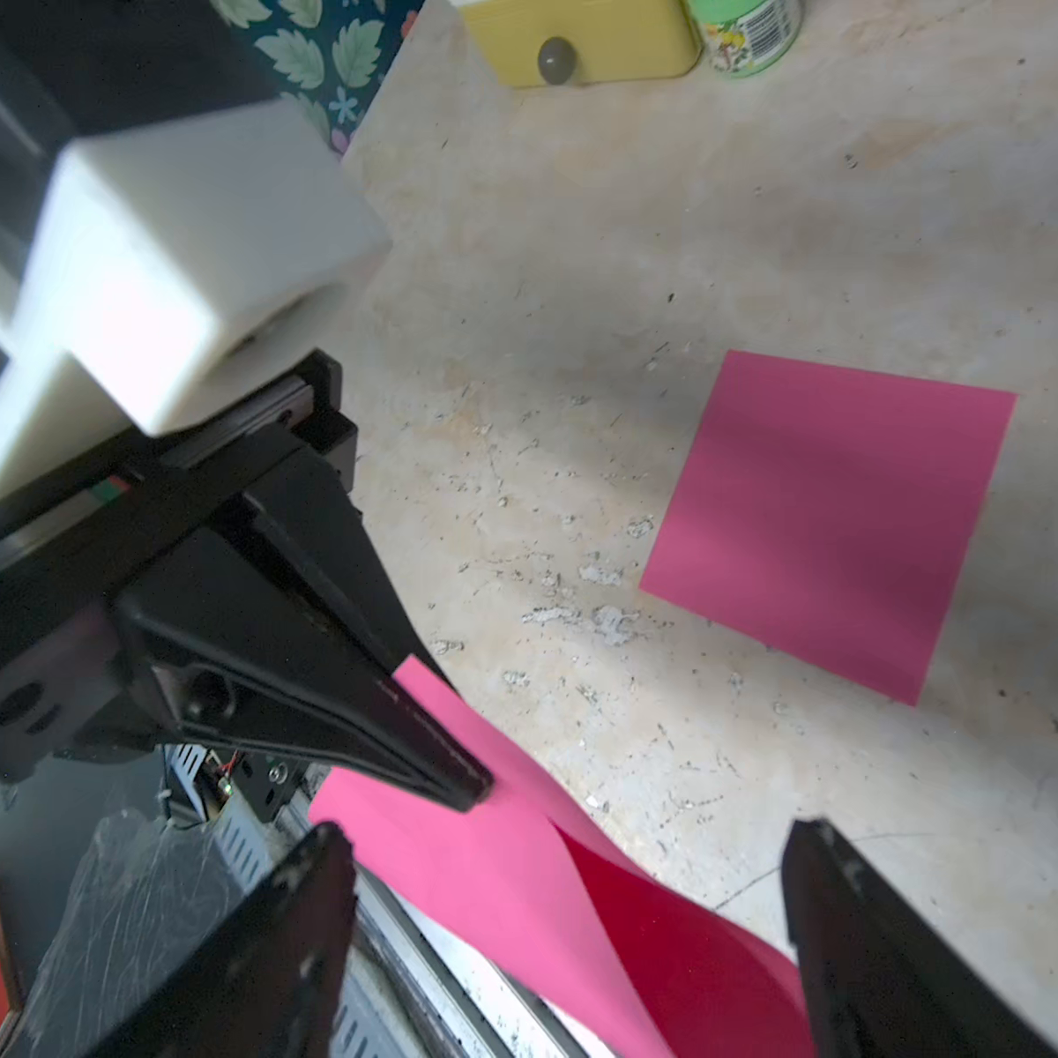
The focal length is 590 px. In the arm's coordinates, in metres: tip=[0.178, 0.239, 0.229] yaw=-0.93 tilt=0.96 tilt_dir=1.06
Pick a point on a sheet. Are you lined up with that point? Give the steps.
Sheet: pixel (505, 881)
Spot straight below the gripper: (798, 801)
Gap right in the image: about -0.027 m
Gap up in the image: about -0.010 m
Image right, in the arm's axes = (cos(yaw), sin(yaw)) = (cos(-0.93), sin(-0.93)) = (0.598, -0.802)
Image up, in the arm's axes = (-sin(yaw), cos(yaw)) = (0.802, 0.598)
Move = gap right * image right + gap up * image up = -0.027 * (0.598, -0.802) + (-0.010) * (0.802, 0.598) = (-0.024, 0.016) m
New position = tip + move = (0.178, 0.239) + (-0.024, 0.016) = (0.154, 0.255) m
Distance to move = sqrt((-0.024)^2 + 0.016^2) = 0.029 m
Lined up (within 0.02 m)? 0.029 >= 0.02, so no
